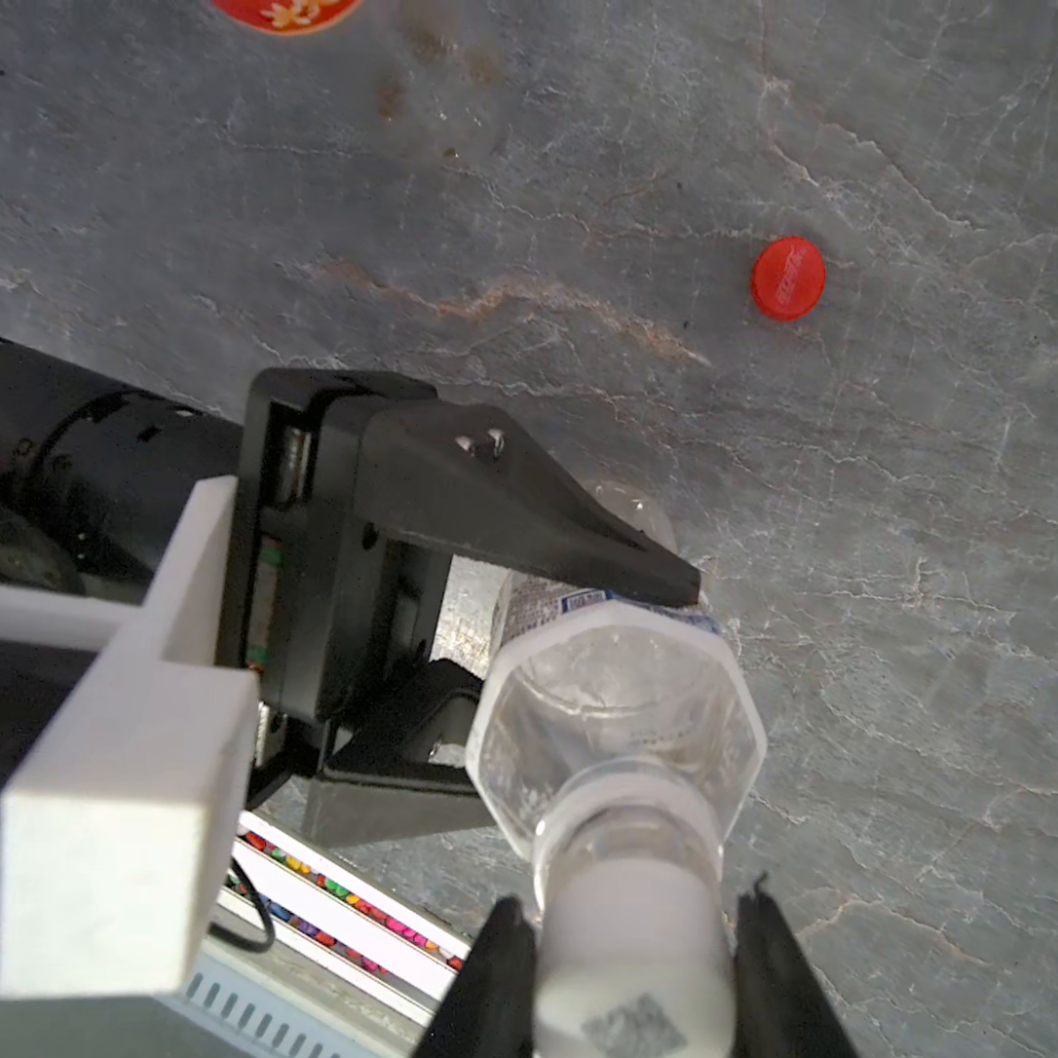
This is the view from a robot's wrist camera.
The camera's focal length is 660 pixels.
Q: Is the gripper opening of 4.5 cm too narrow to fit around the red cap located at 791,270? Answer yes or no.
A: No
Q: Relative to where the small round white plastic cap located at 635,1001 is, is the red cap located at 791,270 closer to the lens or farther from it?
A: farther
Q: In the wrist camera image, which vertical direction is the small round white plastic cap located at 635,1001 from the red cap located at 791,270? Reply with down or up.
A: down
Q: Which horizontal direction must the red cap located at 791,270 itself travel to be centred in the picture?
A: left
